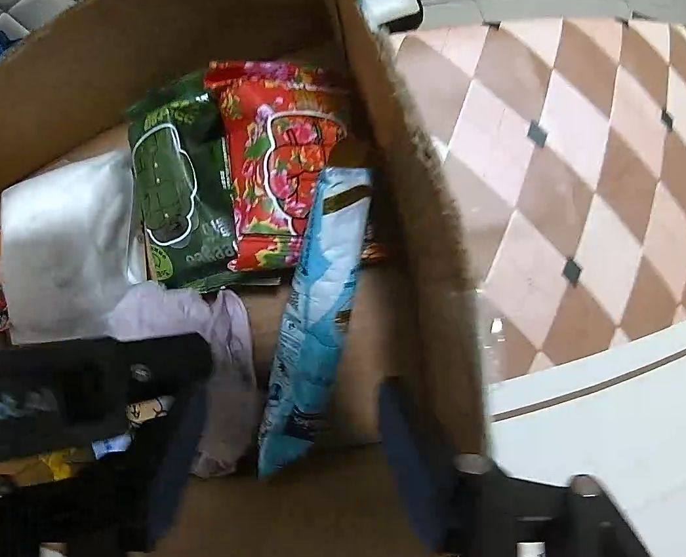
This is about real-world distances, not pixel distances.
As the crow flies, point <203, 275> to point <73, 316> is 7.9 cm.
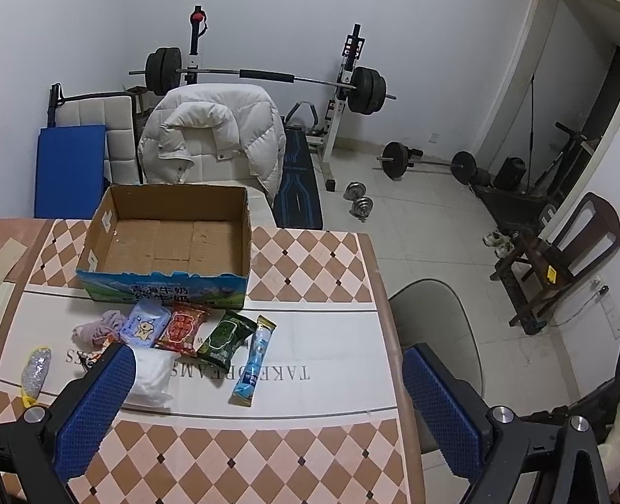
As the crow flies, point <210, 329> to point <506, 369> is 162.6 cm.
